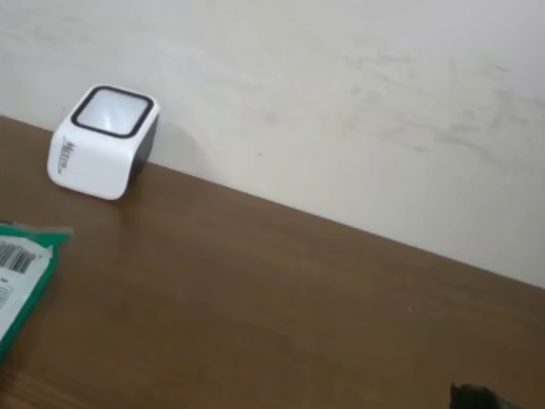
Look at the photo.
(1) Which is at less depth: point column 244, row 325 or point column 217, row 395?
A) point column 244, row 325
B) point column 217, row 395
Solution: B
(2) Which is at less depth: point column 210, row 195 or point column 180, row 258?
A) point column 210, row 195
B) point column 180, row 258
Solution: B
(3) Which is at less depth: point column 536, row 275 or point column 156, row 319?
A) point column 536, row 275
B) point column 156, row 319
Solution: B
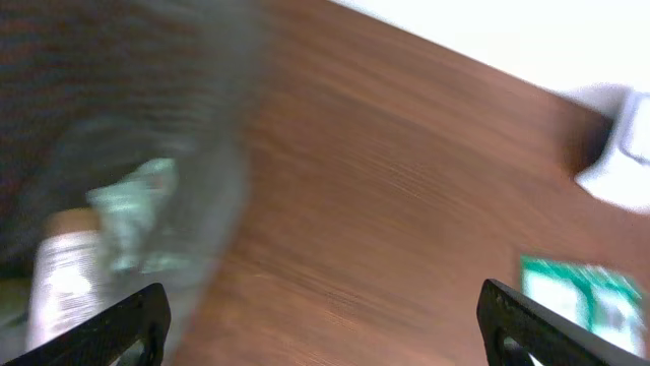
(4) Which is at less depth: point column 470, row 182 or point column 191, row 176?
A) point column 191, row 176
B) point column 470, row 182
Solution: A
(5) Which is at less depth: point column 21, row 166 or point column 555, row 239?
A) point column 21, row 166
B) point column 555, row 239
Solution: A
